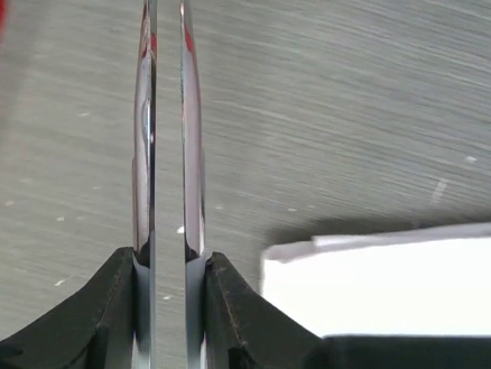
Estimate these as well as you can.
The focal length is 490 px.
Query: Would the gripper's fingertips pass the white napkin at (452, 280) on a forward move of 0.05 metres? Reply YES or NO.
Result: NO
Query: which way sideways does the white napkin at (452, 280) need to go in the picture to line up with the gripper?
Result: left
